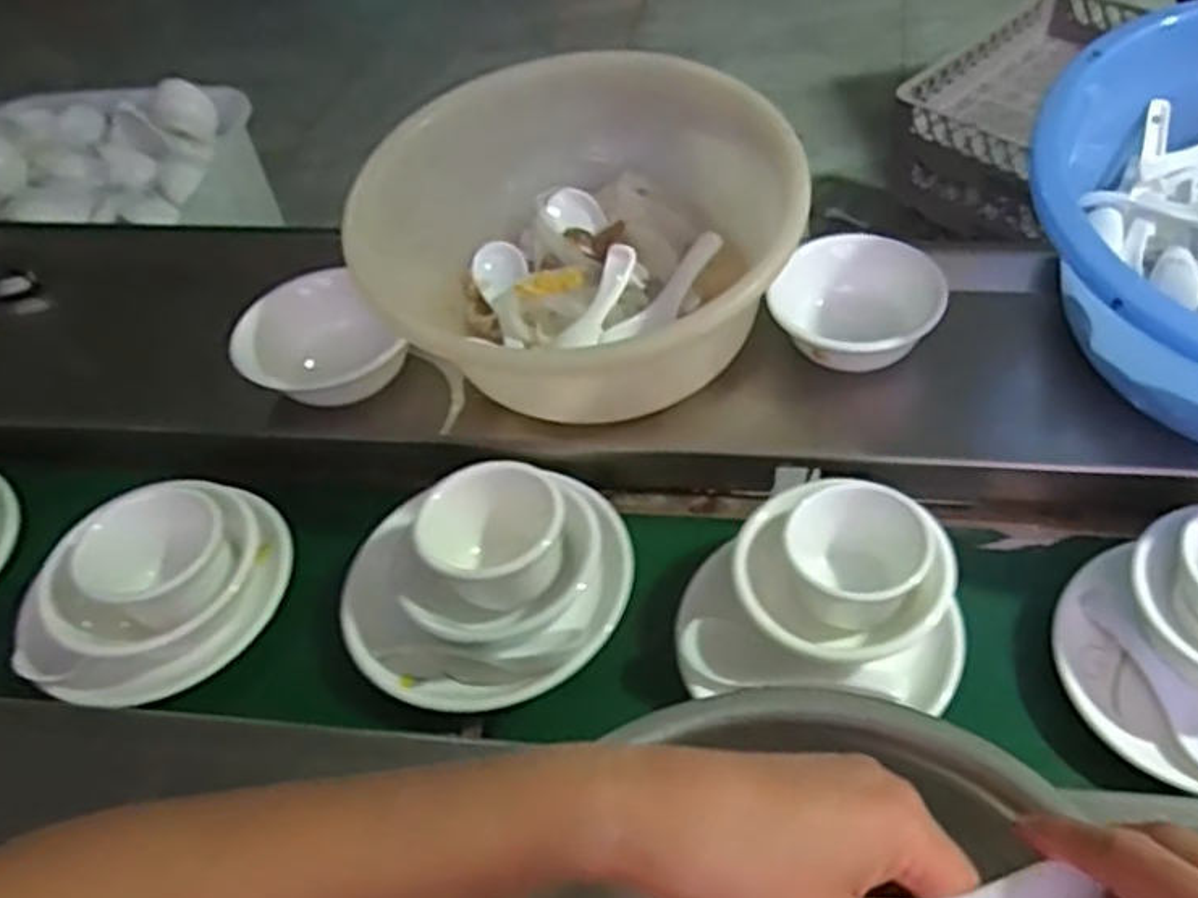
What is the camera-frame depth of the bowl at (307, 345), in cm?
60.7
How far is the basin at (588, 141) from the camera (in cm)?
60.4
